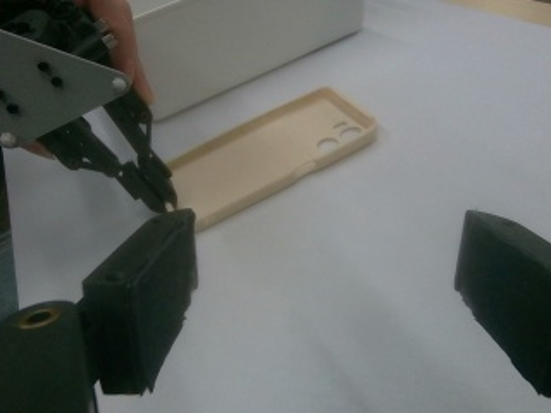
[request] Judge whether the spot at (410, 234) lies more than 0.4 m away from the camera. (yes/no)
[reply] No.
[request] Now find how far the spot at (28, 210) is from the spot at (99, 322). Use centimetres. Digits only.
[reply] 29.9
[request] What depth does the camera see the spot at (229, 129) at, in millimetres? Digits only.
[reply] 319
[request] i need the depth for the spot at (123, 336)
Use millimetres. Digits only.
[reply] 67
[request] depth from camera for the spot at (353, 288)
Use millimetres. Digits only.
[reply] 206
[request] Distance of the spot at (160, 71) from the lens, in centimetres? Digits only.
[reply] 33.1
